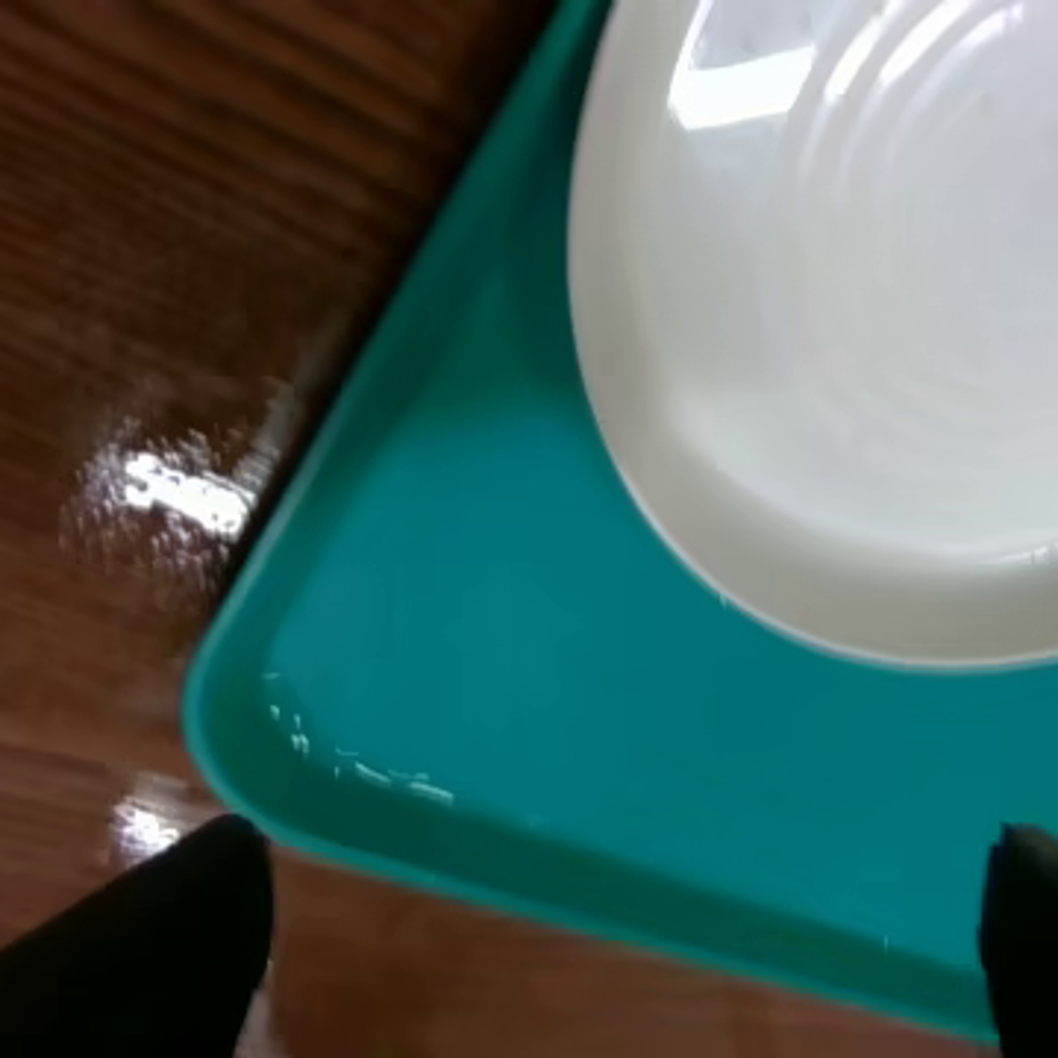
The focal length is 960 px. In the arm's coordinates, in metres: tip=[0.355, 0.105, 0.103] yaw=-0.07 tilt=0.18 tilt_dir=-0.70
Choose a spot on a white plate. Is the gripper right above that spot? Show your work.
White plate: at (938, 207)
Where the gripper would land: (542, 405)
Offset right in the picture ≈ 0.075 m
Offset up in the picture ≈ 0.037 m
Picture right, in the arm's axes = (cos(yaw), sin(yaw)) = (cos(-0.07), sin(-0.07)) = (0.998, -0.070)
Picture up, in the arm's axes = (-sin(yaw), cos(yaw)) = (0.070, 0.998)
Move = offset right × picture right + offset up × picture up = 0.075 × (0.998, -0.070) + 0.037 × (0.070, 0.998) = (0.077, 0.032) m
New position = tip + move = (0.355, 0.105) + (0.077, 0.032) = (0.432, 0.137) m
Length of the move = √(0.077² + 0.032²) = 0.083 m
Lined up (within 0.02 m)? 0.083 ≥ 0.02, so no
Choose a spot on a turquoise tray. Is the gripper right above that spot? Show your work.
Turquoise tray: at (495, 718)
Where the gripper would land: (542, 405)
Offset right in the picture ≈ -0.014 m
Offset up in the picture ≈ -0.082 m
Picture right, in the arm's axes = (cos(yaw), sin(yaw)) = (cos(-0.07), sin(-0.07)) = (0.998, -0.070)
Picture up, in the arm's axes = (-sin(yaw), cos(yaw)) = (0.070, 0.998)
Move = offset right × picture right + offset up × picture up = -0.014 × (0.998, -0.070) + (-0.082) × (0.070, 0.998) = (-0.020, -0.081) m
New position = tip + move = (0.355, 0.105) + (-0.020, -0.081) = (0.335, 0.024) m
Length of the move = √((-0.020)² + (-0.081)²) = 0.083 m
Lined up (within 0.02 m)? 0.083 ≥ 0.02, so no
